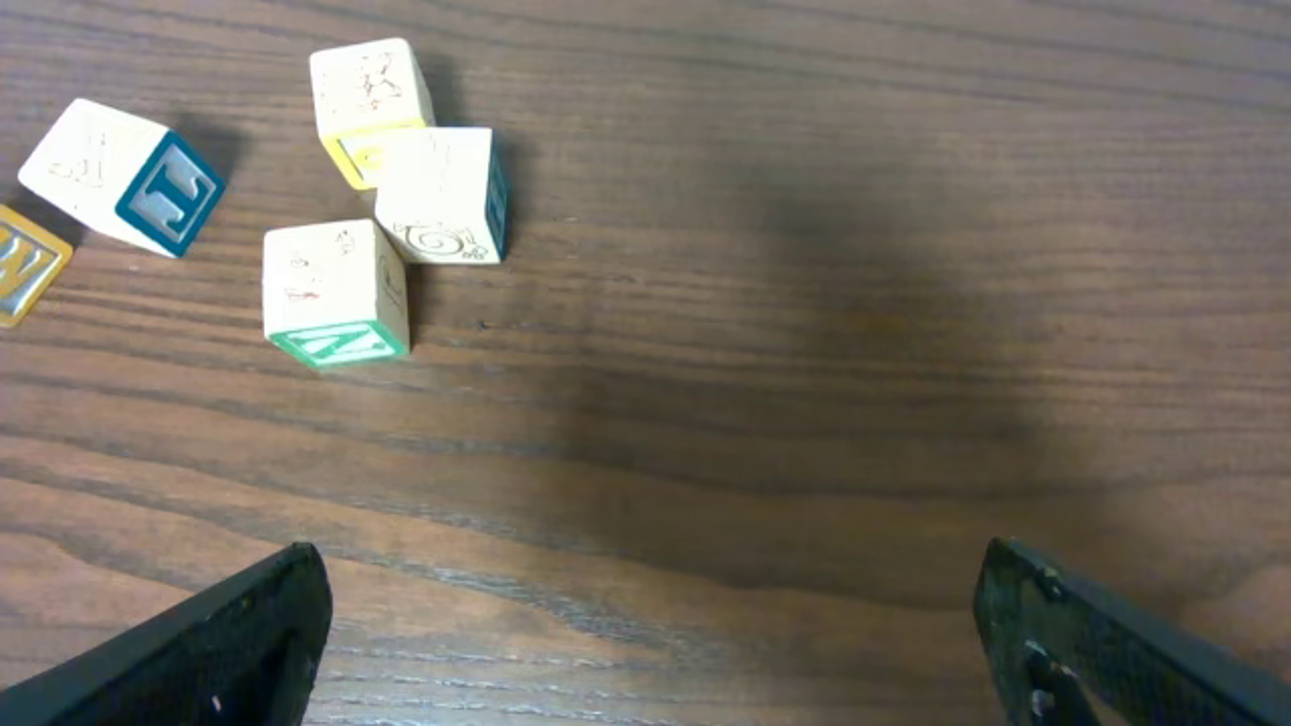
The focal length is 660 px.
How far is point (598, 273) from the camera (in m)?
0.207
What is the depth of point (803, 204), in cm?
21.8
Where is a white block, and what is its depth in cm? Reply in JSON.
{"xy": [446, 192], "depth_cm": 18.0}
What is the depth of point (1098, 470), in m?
0.192
